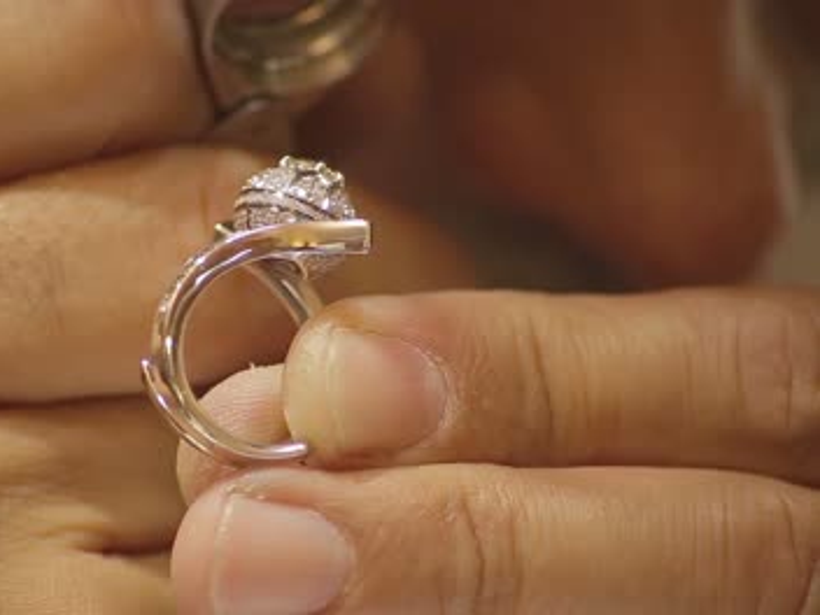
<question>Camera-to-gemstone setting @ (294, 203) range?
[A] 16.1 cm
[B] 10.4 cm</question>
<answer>[A]</answer>
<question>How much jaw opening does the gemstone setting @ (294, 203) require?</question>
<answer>1.0 cm</answer>
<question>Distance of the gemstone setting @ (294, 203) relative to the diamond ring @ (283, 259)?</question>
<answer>0.6 cm</answer>
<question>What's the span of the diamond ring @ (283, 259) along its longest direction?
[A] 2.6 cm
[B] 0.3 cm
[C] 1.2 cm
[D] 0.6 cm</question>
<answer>[A]</answer>
